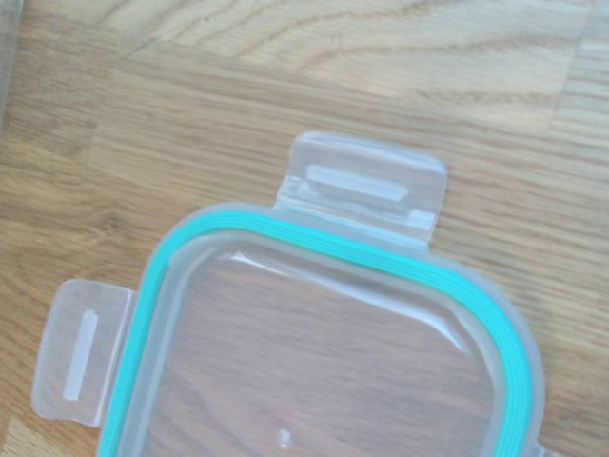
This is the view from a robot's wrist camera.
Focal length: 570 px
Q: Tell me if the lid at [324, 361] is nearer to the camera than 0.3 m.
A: yes
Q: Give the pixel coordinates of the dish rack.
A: dish rack not found
